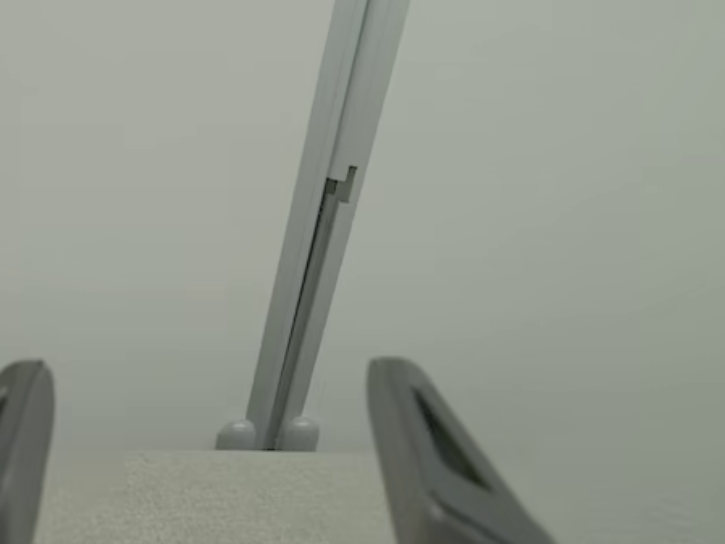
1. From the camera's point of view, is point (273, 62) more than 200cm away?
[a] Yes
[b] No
b
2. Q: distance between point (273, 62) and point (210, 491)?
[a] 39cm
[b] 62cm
a
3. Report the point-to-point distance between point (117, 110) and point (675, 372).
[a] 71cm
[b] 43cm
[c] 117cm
a
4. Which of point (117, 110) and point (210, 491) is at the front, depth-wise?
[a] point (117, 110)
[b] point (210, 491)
b
